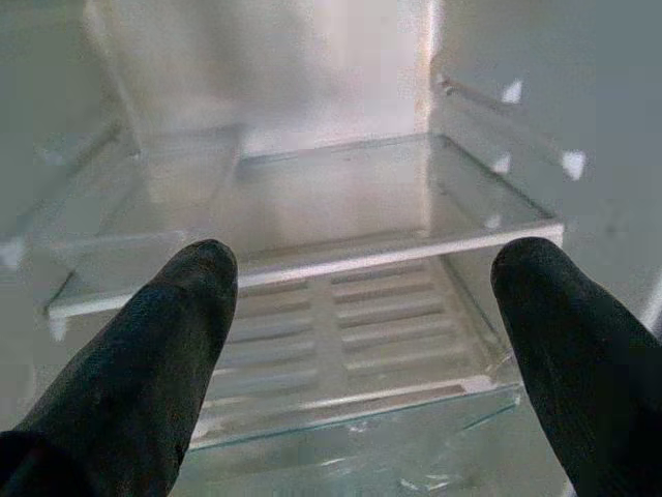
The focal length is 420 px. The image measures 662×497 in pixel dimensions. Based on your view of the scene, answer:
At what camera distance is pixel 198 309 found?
7.8 centimetres

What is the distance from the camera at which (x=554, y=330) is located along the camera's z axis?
0.075 metres

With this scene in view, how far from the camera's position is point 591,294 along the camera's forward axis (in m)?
0.074

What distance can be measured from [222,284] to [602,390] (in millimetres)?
73

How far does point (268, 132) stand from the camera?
46.7 cm

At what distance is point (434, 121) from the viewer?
0.463m

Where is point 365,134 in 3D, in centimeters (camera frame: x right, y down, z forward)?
(4.4, -13.1, 48.0)

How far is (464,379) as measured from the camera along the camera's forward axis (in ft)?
1.197

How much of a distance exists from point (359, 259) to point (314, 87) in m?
0.252

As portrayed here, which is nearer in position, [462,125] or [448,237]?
[448,237]

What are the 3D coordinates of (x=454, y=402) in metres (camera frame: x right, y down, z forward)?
(0.116, 0.143, 0.375)

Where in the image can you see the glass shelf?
[310, 223]

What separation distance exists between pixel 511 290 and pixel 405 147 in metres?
0.426

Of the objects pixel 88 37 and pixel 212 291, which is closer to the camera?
pixel 212 291

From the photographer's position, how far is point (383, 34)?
0.423m

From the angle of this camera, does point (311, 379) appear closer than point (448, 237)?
No

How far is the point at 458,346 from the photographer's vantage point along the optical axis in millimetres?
392
